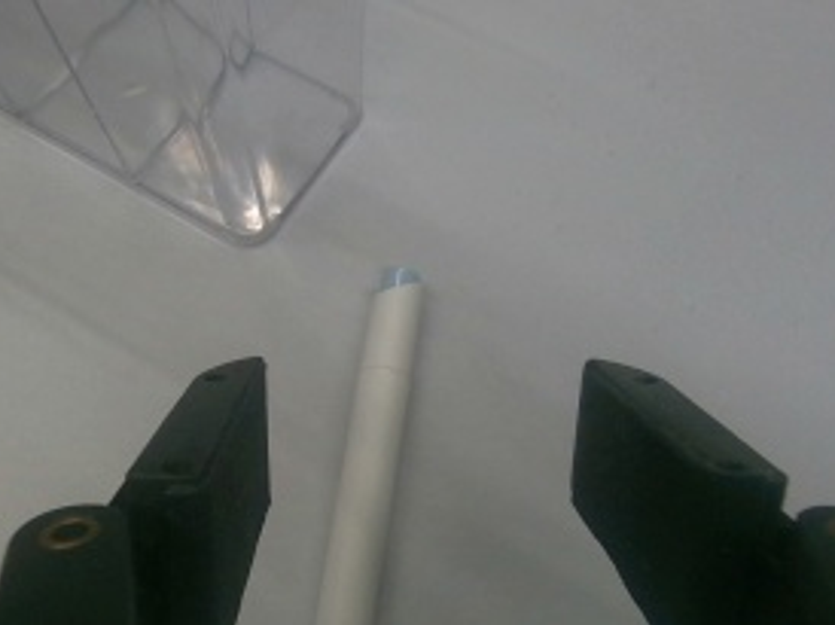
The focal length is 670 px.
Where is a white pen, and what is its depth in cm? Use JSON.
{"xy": [364, 495], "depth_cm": 14.9}
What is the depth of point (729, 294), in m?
0.179
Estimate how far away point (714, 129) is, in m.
0.199
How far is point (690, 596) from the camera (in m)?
0.072
